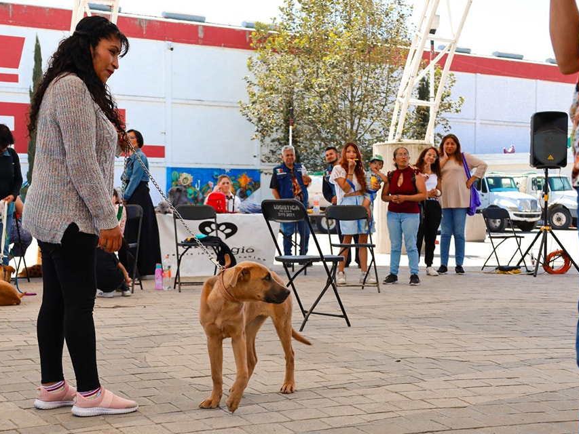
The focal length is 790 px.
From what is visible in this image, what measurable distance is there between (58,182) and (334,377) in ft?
7.11

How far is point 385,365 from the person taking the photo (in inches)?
212

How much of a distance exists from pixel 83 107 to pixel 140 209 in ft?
20.7

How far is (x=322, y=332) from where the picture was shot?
6763mm

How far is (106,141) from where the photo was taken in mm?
4048

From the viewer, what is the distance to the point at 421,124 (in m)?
31.8

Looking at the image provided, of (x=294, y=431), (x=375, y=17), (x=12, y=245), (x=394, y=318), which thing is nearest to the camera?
(x=294, y=431)

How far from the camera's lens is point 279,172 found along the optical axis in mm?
12702

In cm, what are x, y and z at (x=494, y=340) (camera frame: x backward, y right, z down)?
(-654, 170, 102)

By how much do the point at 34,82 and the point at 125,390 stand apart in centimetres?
2928

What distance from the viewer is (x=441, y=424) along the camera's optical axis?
390 centimetres

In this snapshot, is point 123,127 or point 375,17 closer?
point 123,127

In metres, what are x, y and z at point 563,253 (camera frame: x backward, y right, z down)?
(-12.61, 4.36, 0.58)

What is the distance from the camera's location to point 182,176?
3508cm

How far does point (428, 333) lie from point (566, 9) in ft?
15.3

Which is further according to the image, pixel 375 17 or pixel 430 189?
pixel 375 17

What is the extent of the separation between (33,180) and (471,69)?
4015 centimetres

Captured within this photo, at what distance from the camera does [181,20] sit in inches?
1409

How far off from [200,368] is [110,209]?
168 cm

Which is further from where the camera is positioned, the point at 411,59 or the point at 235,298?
the point at 411,59

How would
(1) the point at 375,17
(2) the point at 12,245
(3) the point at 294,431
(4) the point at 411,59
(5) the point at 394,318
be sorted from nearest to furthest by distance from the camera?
(3) the point at 294,431, (5) the point at 394,318, (2) the point at 12,245, (4) the point at 411,59, (1) the point at 375,17

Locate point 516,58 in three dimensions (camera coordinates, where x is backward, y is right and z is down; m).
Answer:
(-44.37, 12.76, -8.90)

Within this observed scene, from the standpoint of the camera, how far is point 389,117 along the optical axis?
3130 centimetres
